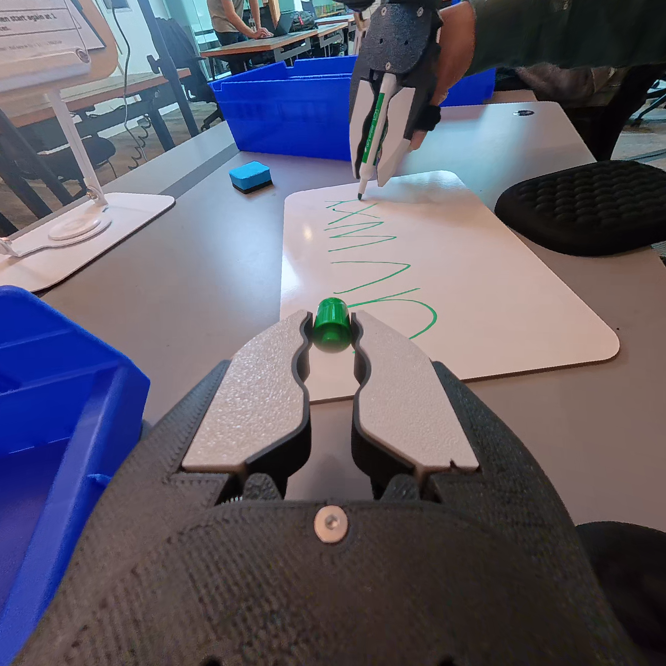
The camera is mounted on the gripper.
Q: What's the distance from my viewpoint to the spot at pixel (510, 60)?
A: Around 30.2 centimetres.
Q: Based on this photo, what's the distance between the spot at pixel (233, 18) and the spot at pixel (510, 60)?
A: Somewhere around 400.7 centimetres.
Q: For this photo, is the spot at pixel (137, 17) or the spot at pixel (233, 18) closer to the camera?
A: I'd say the spot at pixel (233, 18).
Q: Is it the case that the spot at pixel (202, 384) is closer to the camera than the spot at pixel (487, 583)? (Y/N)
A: N
